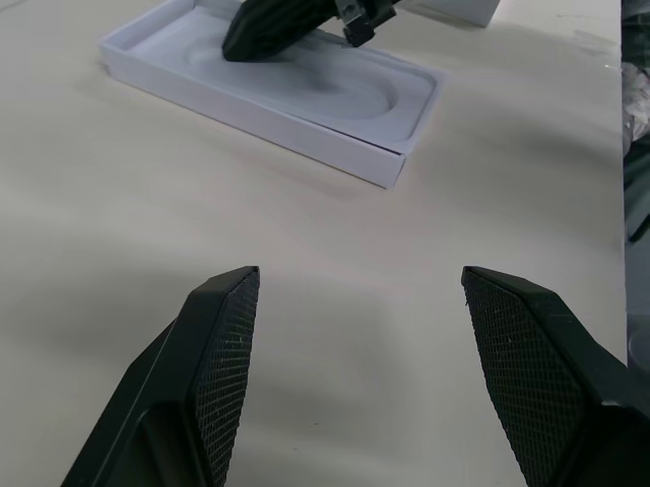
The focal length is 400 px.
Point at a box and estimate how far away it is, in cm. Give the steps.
Pixel: (306, 96)
Edge pixels: (135, 19), (419, 133)
Size in pixels = √((419 - 135)² + (133 - 19)²) = 306 px
Real size ≈ 17.1 cm
Distance from the camera = focal length · real size / size in pixels = 400 · 17.1 / 306 = 22.4 cm
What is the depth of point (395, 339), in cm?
14.0
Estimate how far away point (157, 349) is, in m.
0.07
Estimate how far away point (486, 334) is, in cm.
8.9
